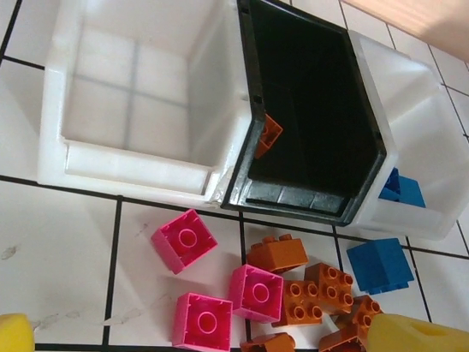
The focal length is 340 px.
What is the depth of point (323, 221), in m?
0.275
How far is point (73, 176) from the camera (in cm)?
20.1
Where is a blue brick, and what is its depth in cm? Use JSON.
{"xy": [379, 263], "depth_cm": 28.1}
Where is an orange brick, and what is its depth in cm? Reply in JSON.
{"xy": [334, 283], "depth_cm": 26.5}
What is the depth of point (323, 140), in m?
0.314
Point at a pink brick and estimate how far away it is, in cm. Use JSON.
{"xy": [202, 323], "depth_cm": 21.1}
